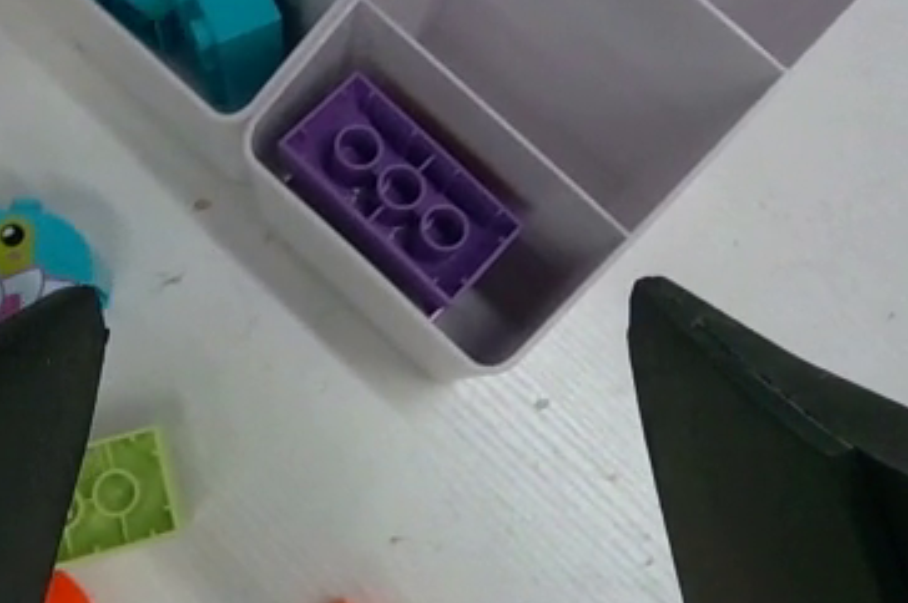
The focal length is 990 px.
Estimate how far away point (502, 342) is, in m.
0.303
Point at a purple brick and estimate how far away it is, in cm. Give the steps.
Location: (362, 163)
Opposite edges: (309, 113), (481, 273)
Span in pixels = √((481 - 309)² + (273 - 113)²) = 235 px
Physical span ≈ 6.4 cm
Distance = focal length × physical span / span in pixels = 990 × 6.4 / 235 = 27.0 cm
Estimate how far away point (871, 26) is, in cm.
37.4
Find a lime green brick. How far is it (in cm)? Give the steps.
Location: (125, 504)
Opposite edges: (96, 444), (122, 546)
Span in pixels = √((122 - 96)² + (546 - 444)²) = 105 px
Physical span ≈ 3.0 cm
Distance = focal length × physical span / span in pixels = 990 × 3.0 / 105 = 28.3 cm
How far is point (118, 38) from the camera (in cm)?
27.3
